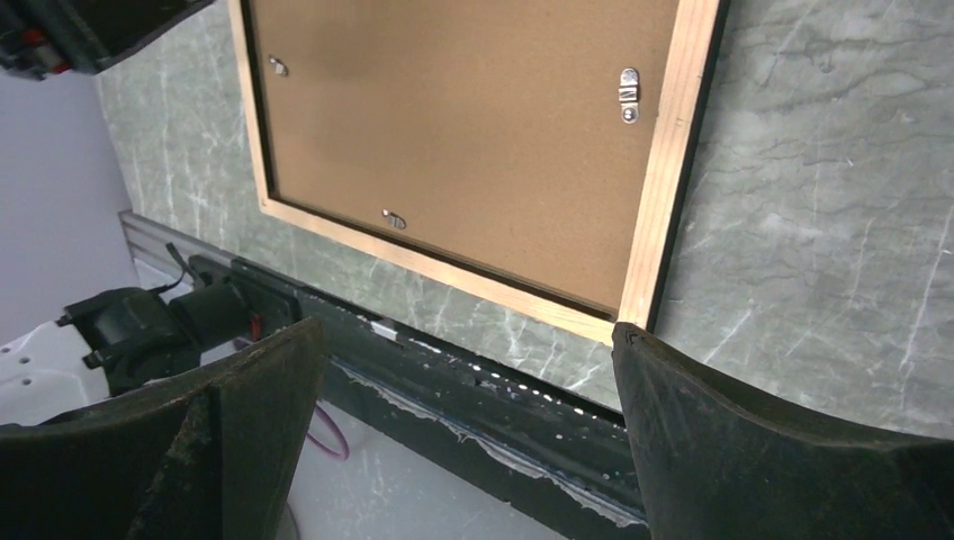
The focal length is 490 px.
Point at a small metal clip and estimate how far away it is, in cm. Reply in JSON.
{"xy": [630, 75], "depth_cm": 21.6}
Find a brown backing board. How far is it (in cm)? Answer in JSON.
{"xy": [465, 87], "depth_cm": 27.1}
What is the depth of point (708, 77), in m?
0.201
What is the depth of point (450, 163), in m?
0.294
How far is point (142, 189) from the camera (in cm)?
60.7
